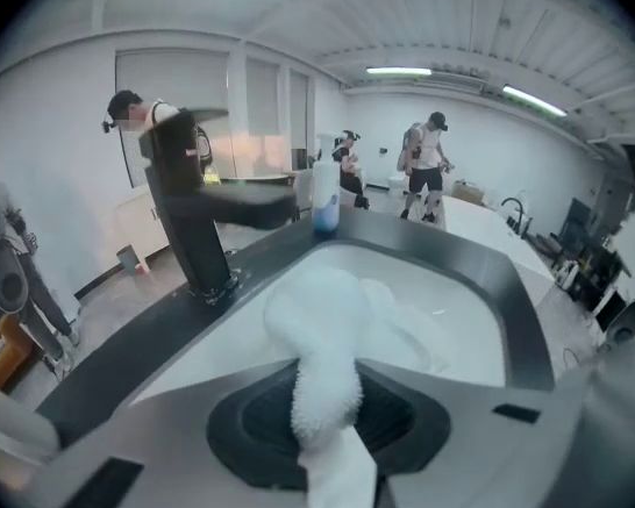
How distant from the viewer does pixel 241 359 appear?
0.14m

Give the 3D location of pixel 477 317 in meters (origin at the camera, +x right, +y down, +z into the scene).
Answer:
(0.213, 0.080, 0.173)

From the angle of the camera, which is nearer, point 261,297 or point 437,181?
point 261,297

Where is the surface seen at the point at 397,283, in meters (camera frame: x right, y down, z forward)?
(0.117, 0.041, 0.240)

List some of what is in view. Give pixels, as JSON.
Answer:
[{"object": "white towel", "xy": [319, 310]}]

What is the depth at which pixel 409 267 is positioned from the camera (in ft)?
0.87

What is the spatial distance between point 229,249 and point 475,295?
6.684 feet

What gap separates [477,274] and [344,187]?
7.999ft

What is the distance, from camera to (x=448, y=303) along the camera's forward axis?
0.663ft

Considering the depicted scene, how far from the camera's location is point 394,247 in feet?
1.00

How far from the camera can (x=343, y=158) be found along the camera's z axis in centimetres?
218.9

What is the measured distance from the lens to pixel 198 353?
141 mm

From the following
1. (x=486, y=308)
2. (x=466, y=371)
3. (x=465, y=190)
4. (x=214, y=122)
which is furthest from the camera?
(x=465, y=190)

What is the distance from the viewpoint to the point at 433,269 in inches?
10.01

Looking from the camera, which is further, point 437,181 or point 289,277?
point 437,181

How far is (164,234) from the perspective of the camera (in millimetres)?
1599

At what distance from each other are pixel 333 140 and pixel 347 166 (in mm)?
2286

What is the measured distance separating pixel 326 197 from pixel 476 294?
0.948 ft
